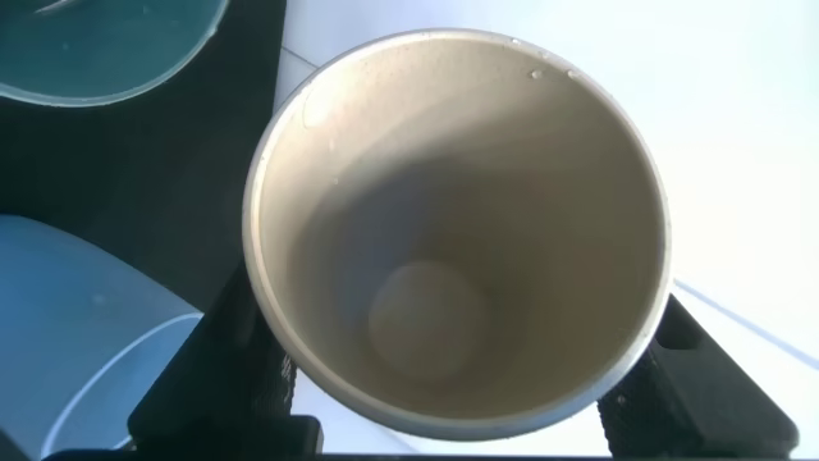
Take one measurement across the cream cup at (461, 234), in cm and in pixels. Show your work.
Physical size ~ 7.4 cm
Endpoints: (245, 234), (669, 234)
Apparent size = 669 - 245 = 424 px
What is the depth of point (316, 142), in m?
0.089
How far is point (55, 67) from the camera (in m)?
0.090
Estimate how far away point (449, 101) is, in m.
0.098
